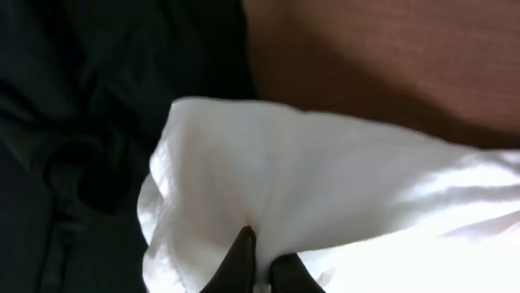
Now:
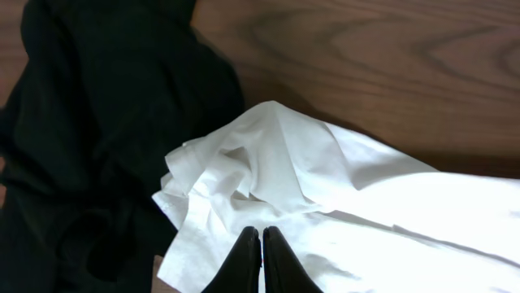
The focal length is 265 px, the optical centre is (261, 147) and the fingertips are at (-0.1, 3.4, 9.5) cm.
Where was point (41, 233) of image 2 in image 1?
[27, 160]
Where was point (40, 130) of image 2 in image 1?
[15, 50]
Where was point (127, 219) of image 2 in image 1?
[120, 152]
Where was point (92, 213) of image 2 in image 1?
[80, 142]
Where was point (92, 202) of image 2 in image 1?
[80, 130]
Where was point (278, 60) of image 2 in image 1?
out of view
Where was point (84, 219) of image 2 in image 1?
[71, 147]
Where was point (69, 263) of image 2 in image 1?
[60, 191]
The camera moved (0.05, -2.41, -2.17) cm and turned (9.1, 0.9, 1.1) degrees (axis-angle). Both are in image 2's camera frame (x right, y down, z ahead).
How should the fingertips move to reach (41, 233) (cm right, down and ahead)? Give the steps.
Same point in image 1: (27, 160)
Lens distortion: small
Corrected for the turn = (27, 160) rotated by (-9.1, -0.9, -1.1) degrees = (15, 208)
Shift in x = 15 − 41 = -26 px
Pixels from centre = 15 − 261 = -246 px
Depth = (focal length × move right − pixels from centre × move ahead) ÷ shift = (265 × 0.05 − (-246) × (-2.17)) ÷ (-26) = (13.25 − 533.82) ÷ (-26) = -520.57 ÷ (-26) = 20.0 cm
Right of the camera ≈ -16.9 cm
Down from the camera ≈ 6.6 cm
Offset = (right, down, depth) − fingertips = (-16.9, 6.6, 20.0) − (-0.1, 3.4, 9.5) = (-16.8, 3.2, 10.5) cm
Between the fingers? no
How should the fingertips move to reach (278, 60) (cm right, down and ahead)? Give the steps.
Same point in image 1: out of view, so can't triangulate
Estimated depth ≈ 29.1 cm
Right of the camera = (x − centre x) × depth ÷ focal length = (278 − 261) × 29.1 ÷ 265 = 1.9 cm
Down from the camera = (y − centre y) × depth ÷ focal length = (60 − 147) × 29.1 ÷ 265 = -9.6 cm
Offset = (right, down, depth) − fingertips = (1.9, -9.6, 29.1) − (-0.1, 3.4, 9.5) = (2.0, -13.0, 19.6) cm
Between the fingers? no
